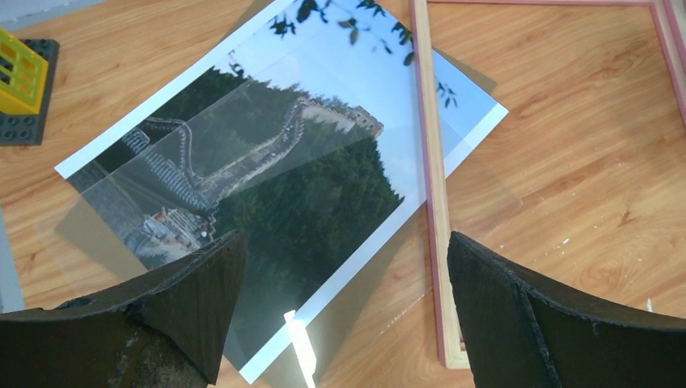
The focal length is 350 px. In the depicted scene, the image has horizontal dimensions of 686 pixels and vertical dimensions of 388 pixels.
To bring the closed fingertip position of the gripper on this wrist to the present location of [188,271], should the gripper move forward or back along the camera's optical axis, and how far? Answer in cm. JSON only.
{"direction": "back", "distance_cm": 5.3}

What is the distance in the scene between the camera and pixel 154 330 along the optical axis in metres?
0.077

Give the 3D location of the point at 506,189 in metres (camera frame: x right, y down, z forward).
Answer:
(0.170, -0.009, 0.380)

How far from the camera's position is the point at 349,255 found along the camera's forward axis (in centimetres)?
35.3

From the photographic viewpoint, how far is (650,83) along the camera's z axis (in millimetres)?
420

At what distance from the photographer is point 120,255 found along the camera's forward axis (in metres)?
0.348

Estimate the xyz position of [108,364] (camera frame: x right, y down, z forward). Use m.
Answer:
(-0.044, 0.030, 0.063)

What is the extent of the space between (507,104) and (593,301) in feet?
1.226

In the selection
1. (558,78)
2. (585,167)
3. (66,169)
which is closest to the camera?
(66,169)

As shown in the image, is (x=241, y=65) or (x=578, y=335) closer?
(x=578, y=335)

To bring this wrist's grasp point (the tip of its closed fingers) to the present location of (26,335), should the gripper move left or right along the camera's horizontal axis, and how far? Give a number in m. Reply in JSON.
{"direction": "left", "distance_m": 0.042}

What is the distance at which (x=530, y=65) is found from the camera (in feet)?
1.379

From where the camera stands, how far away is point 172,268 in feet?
0.321

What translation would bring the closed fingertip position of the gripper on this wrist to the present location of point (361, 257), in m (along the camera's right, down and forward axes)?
(0.013, 0.043, 0.204)

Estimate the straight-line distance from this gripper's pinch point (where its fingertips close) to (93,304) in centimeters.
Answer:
9.3

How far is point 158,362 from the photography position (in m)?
0.079

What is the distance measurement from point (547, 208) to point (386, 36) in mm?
270

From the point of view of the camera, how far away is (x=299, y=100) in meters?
0.395

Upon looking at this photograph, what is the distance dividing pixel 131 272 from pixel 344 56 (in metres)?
0.327

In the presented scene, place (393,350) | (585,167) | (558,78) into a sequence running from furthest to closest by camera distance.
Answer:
(558,78)
(585,167)
(393,350)

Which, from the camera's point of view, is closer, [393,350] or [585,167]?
[393,350]

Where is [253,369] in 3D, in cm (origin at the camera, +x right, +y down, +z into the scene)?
(-8.9, 16.1, 32.4)

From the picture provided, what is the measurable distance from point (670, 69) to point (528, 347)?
0.524 m

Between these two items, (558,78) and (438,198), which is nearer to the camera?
(438,198)

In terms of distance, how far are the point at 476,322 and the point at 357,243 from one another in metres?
0.243

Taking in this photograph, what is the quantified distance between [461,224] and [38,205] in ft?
1.448

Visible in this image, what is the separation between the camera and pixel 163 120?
15.10 inches
